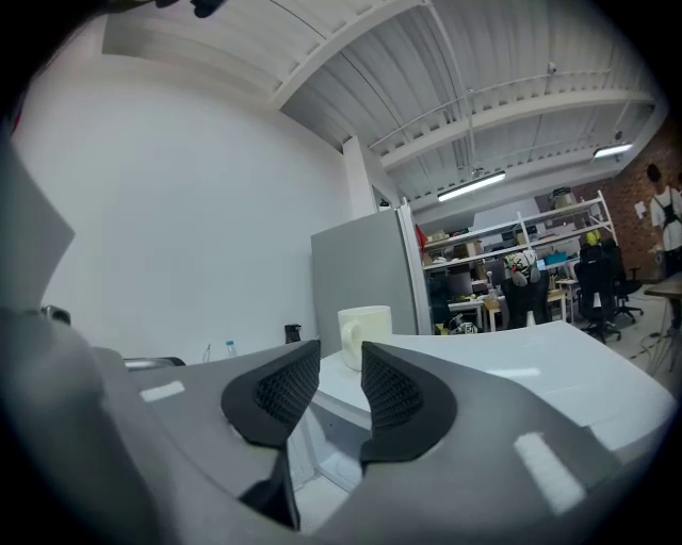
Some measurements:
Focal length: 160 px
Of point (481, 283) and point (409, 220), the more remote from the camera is point (481, 283).
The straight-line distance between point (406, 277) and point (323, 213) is 33.5 in.
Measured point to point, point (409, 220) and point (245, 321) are 32.6 in apart.
